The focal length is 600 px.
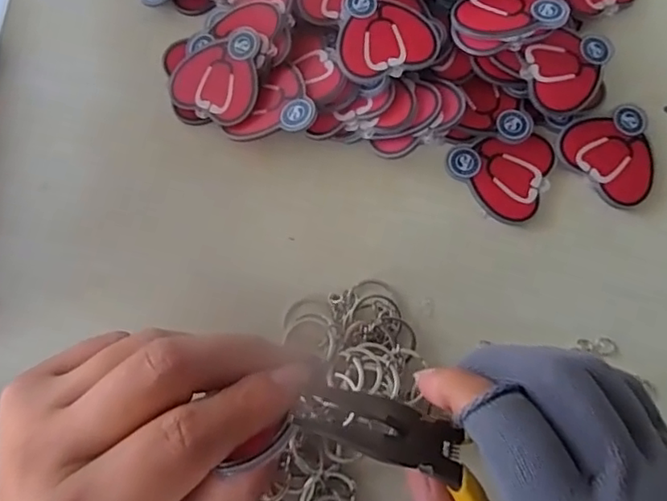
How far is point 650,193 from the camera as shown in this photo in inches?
12.29

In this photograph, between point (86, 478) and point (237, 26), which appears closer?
point (86, 478)

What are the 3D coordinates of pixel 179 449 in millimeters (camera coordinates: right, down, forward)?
(-40, 51, 164)

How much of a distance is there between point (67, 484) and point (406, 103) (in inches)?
8.74

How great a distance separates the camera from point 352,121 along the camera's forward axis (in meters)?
0.305

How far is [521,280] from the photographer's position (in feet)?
1.011

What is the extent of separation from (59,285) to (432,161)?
0.206 metres

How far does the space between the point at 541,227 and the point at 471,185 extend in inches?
1.57

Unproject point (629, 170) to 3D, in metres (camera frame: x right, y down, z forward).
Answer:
(0.152, -0.043, 0.310)

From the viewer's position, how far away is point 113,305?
12.66 inches

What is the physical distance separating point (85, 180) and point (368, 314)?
16.5cm

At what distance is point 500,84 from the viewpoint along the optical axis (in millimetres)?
309

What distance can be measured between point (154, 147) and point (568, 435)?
238 mm

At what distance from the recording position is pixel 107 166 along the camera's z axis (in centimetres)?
31.7

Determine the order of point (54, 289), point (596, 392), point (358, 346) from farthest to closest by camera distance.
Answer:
point (54, 289)
point (358, 346)
point (596, 392)

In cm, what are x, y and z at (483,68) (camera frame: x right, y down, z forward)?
(7.9, -9.6, 30.8)

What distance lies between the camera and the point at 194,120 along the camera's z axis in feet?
1.031

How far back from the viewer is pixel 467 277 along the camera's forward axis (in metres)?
0.308

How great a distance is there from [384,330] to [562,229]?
0.105 m

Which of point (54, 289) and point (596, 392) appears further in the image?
point (54, 289)

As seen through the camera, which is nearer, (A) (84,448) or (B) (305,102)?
(A) (84,448)

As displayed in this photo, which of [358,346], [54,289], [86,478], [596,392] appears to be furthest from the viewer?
[54,289]

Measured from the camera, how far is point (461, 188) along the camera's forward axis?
1.020 feet
